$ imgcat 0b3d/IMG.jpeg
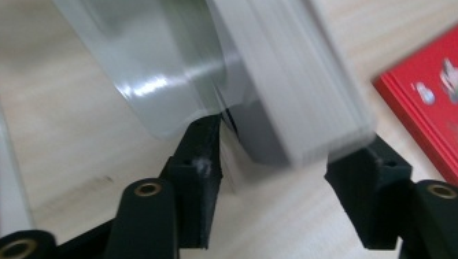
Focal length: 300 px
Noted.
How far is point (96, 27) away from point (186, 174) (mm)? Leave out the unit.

154

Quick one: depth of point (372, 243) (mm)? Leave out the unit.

78

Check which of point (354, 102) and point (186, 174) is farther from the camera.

point (354, 102)

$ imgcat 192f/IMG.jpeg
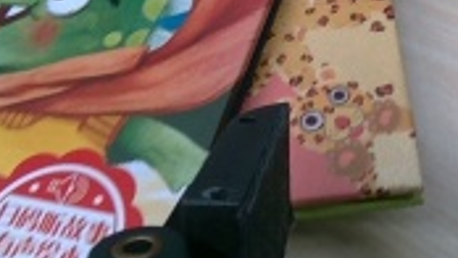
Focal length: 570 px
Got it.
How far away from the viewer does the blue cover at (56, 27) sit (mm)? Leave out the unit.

147

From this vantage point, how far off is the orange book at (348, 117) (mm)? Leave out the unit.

125

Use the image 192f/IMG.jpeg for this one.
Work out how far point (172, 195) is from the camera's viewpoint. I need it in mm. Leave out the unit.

116

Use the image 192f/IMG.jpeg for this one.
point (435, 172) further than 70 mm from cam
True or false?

true

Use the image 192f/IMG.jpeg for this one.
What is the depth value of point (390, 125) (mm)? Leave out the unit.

121

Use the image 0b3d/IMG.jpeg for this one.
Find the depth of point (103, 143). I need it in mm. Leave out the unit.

172

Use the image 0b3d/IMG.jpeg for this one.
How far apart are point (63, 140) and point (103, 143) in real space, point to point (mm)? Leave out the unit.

21

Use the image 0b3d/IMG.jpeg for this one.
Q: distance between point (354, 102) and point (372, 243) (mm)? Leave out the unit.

49

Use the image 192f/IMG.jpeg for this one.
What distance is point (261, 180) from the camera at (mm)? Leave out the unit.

74

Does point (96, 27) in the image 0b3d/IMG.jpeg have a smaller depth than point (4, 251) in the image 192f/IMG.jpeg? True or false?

false

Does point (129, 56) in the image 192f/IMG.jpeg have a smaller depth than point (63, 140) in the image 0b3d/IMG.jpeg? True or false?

true

